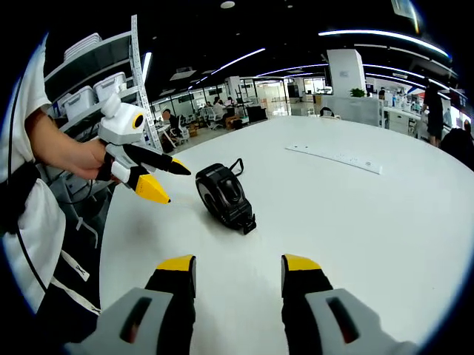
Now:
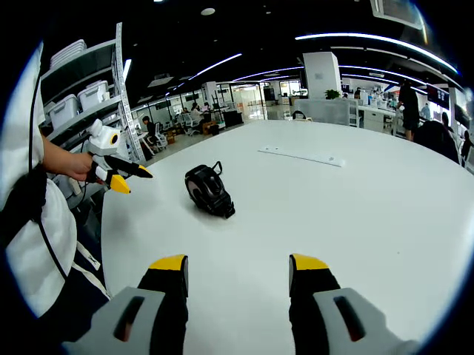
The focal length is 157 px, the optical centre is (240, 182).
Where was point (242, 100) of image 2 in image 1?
[266, 96]
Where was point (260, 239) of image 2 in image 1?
hidden
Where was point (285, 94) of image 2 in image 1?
[309, 91]
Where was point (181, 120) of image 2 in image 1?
[203, 114]
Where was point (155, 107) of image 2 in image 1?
[177, 100]
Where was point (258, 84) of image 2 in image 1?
[282, 80]
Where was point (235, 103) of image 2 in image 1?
[259, 98]
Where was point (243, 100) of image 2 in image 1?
[267, 96]
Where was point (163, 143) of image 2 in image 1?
[185, 135]
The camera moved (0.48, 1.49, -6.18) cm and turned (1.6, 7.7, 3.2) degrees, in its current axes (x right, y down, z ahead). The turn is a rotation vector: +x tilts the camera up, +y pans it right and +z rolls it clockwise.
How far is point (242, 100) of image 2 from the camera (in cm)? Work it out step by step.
In image 1: (266, 96)
Lens distortion: too large to triangulate
Estimated depth ≈ 521.9 cm
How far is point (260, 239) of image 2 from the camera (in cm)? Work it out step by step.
In image 1: hidden, so can't triangulate
Estimated depth ≈ 22.4 cm
